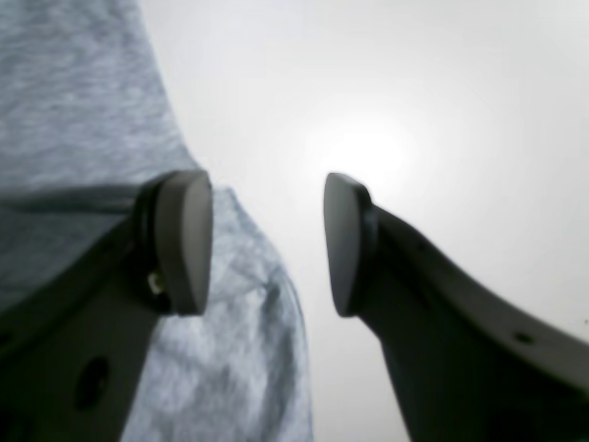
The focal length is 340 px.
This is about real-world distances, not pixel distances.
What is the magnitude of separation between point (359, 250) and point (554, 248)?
0.260m

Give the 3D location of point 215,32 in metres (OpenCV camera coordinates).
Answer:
(-0.039, -0.093, 0.162)

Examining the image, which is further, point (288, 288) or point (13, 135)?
point (288, 288)

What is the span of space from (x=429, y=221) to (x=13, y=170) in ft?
0.727

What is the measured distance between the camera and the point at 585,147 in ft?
0.929

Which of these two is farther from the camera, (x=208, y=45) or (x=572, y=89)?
(x=572, y=89)

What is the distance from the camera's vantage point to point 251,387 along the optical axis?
176 millimetres

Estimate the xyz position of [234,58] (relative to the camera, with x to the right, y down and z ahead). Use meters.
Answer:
(-0.030, -0.081, 0.166)

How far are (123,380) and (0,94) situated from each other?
0.132 m

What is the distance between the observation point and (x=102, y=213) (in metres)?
0.145

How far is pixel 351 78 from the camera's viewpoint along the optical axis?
19.3 cm

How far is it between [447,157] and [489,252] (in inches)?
2.96

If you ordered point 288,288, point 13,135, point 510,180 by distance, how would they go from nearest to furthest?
point 13,135 < point 288,288 < point 510,180

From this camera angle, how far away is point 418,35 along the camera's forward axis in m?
0.211

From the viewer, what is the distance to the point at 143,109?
15.0cm

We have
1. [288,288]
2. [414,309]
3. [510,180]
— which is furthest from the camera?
[510,180]

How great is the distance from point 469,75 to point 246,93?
0.503ft

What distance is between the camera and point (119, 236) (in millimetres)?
85

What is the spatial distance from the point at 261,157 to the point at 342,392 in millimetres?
143

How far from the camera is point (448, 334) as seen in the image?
0.207ft

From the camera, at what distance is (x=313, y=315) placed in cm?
18.9

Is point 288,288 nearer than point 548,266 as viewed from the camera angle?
Yes

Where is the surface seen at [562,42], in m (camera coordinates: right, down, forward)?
(0.200, -0.135, 0.266)
